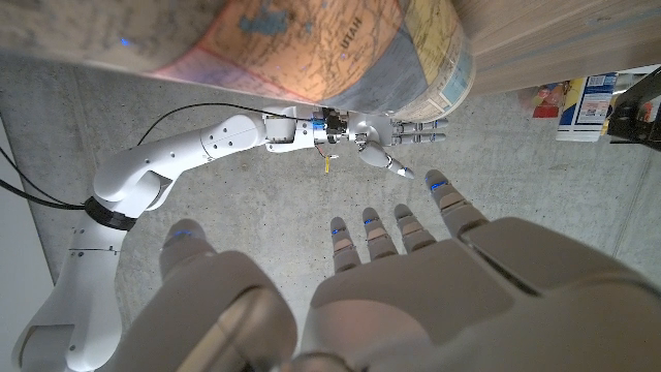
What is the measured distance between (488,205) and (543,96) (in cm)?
41.9

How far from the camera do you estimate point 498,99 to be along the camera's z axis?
2.980ft

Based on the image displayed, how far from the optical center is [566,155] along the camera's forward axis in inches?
39.10

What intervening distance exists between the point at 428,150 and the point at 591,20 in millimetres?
678

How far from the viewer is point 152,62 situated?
0.070m

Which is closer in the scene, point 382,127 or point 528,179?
point 382,127

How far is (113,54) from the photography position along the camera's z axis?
6.4 centimetres

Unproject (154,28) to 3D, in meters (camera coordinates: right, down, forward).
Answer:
(-0.047, -0.041, 0.060)

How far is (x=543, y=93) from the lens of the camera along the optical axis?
785 mm

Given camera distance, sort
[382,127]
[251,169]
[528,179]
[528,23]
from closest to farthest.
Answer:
1. [528,23]
2. [382,127]
3. [251,169]
4. [528,179]

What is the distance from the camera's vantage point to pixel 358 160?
3.011 feet

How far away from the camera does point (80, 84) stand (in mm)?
789

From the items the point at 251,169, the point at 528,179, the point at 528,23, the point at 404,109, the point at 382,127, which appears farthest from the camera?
the point at 528,179

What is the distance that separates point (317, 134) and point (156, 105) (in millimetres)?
676

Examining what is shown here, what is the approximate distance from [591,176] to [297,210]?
4.309 feet

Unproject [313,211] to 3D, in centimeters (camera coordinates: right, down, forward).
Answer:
(-7.5, 5.3, 95.1)

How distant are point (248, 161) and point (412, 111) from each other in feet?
2.542

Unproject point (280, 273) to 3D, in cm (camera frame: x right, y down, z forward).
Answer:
(-22.5, 30.5, 100.4)

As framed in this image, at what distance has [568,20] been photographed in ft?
0.856

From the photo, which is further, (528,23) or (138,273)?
(138,273)

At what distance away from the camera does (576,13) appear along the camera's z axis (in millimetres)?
249

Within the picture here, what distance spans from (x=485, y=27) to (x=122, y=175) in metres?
0.672
